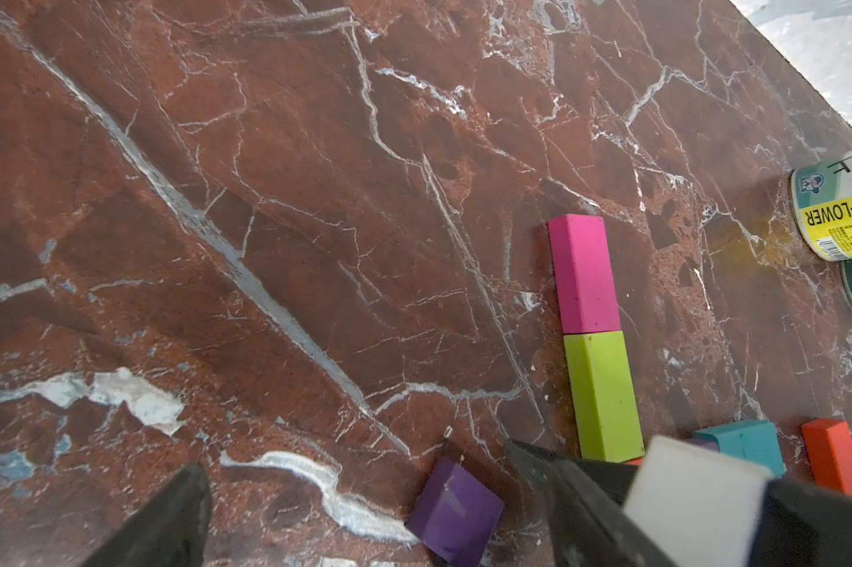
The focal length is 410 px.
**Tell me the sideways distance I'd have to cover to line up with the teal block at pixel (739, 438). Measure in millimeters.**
Roughly 214 millimeters to the right for the teal block at pixel (739, 438).

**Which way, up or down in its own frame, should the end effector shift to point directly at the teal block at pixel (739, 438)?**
In gripper coordinates, pointing straight at the teal block at pixel (739, 438) requires the gripper to move down.

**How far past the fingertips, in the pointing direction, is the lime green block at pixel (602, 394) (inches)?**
3.6 inches.

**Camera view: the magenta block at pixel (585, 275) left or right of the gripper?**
I'd say right.

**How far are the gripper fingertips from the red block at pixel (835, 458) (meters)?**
Approximately 0.369 meters.

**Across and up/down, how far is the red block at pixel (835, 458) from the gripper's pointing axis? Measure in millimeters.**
Aligning the claw with the red block at pixel (835, 458) in the gripper frame takes 311 millimeters to the right and 154 millimeters down.

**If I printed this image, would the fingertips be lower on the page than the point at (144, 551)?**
No.

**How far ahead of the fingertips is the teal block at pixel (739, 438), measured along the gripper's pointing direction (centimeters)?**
10.7 centimeters more.

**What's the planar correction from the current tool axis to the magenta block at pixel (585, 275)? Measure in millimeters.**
The sideways and vertical offset from the gripper's axis to the magenta block at pixel (585, 275) is 111 millimeters to the right and 21 millimeters down.

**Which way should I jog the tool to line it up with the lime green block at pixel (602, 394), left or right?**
Pretty sure it's right.

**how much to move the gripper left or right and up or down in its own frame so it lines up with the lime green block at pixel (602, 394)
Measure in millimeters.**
The sideways and vertical offset from the gripper's axis to the lime green block at pixel (602, 394) is 114 millimeters to the right and 65 millimeters down.

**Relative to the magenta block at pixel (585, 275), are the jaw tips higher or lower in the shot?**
The jaw tips are lower in the shot.

